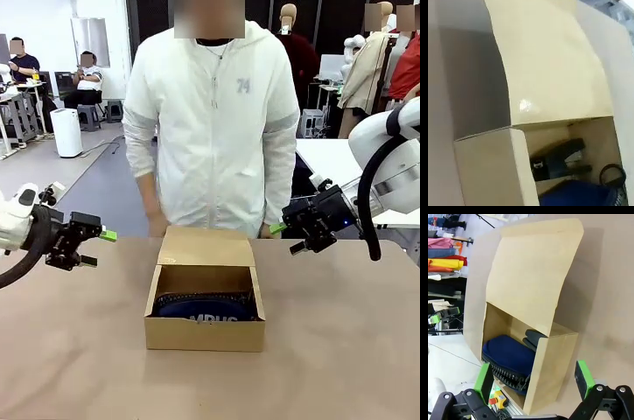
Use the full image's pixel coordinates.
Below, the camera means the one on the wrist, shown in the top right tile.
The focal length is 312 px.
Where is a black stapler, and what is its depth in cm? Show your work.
Location: (558, 161)
Edge pixels: (554, 144), (563, 176)
Size in pixels = √((563 - 554)² + (176 - 144)²) = 33 px
Real size ≈ 4.8 cm
Distance = focal length × real size / size in pixels = 312 × 4.8 / 33 = 45.4 cm
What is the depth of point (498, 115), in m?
0.38
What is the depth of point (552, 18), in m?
0.38
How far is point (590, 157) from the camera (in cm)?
48.4
